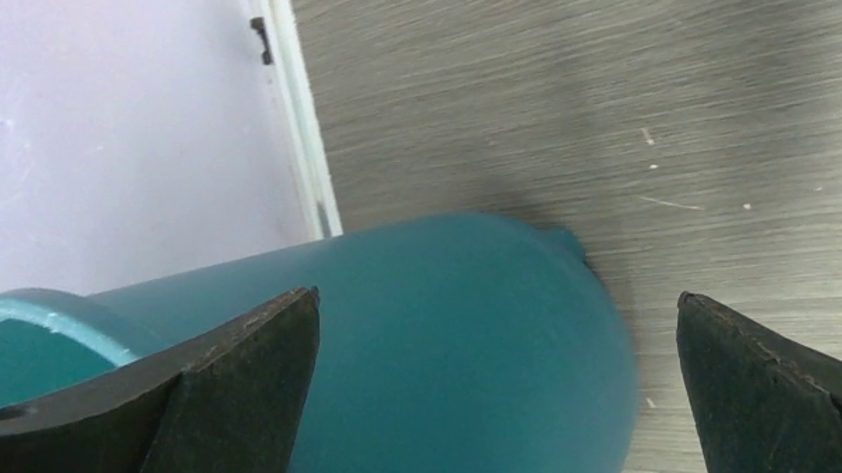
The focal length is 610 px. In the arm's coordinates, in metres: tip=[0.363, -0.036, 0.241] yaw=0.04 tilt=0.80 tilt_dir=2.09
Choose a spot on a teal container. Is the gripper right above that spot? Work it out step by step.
Teal container: at (463, 441)
Spot straight below the gripper: (672, 194)
Offset right in the picture ≈ -0.031 m
Offset up in the picture ≈ -0.064 m
Picture right, in the arm's axes = (cos(yaw), sin(yaw)) = (cos(0.04), sin(0.04)) = (0.999, 0.040)
Picture up, in the arm's axes = (-sin(yaw), cos(yaw)) = (-0.040, 0.999)
Move = offset right × picture right + offset up × picture up = -0.031 × (0.999, 0.040) + (-0.064) × (-0.040, 0.999) = (-0.028, -0.065) m
Goal = tip + move = (0.363, -0.036) + (-0.028, -0.065) = (0.335, -0.101) m
Length of the move = √((-0.028)² + (-0.065)²) = 0.071 m
Lined up (within 0.02 m)? 0.071 ≥ 0.02, so no
